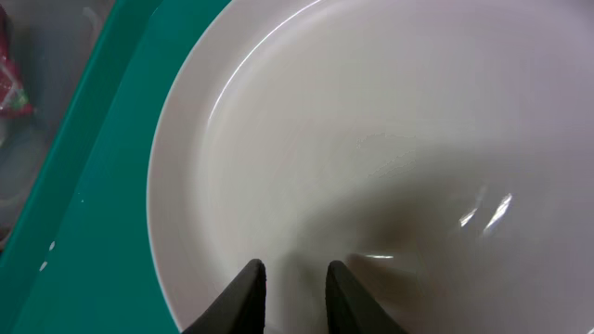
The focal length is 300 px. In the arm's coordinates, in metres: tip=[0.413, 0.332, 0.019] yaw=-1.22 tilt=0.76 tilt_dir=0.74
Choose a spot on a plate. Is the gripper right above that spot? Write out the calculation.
Plate: at (372, 143)
Going straight down, the gripper lands at: (313, 271)
Offset right in the image ≈ 0.025 m
Offset up in the image ≈ 0.048 m
Image right, in the arm's axes = (cos(yaw), sin(yaw)) = (cos(-1.22), sin(-1.22)) = (0.344, -0.939)
Image up, in the arm's axes = (-sin(yaw), cos(yaw)) = (0.939, 0.344)
Move = offset right * image right + offset up * image up = 0.025 * (0.344, -0.939) + 0.048 * (0.939, 0.344) = (0.054, -0.007) m
Goal = tip + move = (0.413, 0.332) + (0.054, -0.007) = (0.467, 0.325) m
Length of the move = sqrt(0.054^2 + (-0.007)^2) = 0.054 m
Lined up (within 0.02 m)? 0.054 >= 0.02, so no
